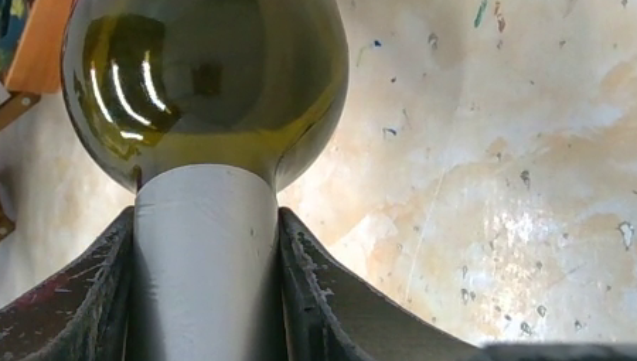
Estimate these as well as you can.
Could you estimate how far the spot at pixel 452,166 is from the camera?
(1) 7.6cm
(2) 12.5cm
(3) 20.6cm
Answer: (3) 20.6cm
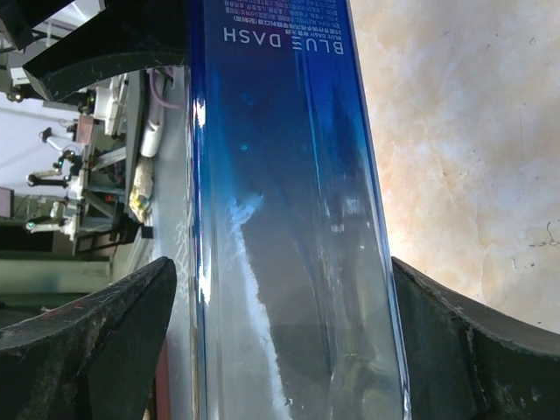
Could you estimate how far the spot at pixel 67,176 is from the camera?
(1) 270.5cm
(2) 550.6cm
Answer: (1) 270.5cm
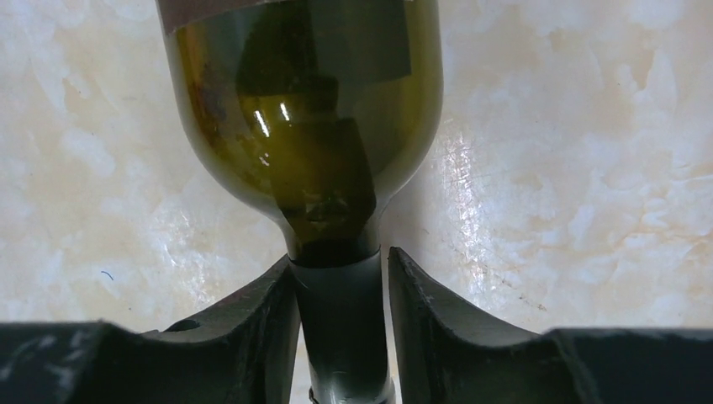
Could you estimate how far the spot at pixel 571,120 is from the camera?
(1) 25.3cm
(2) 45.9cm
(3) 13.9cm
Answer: (3) 13.9cm
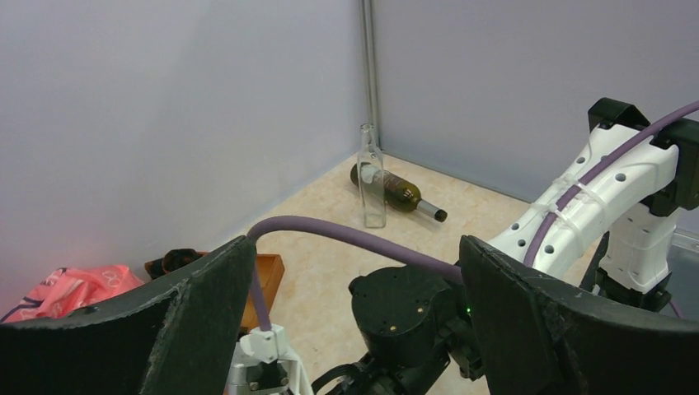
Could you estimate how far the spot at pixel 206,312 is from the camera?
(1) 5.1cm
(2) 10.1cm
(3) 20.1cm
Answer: (2) 10.1cm
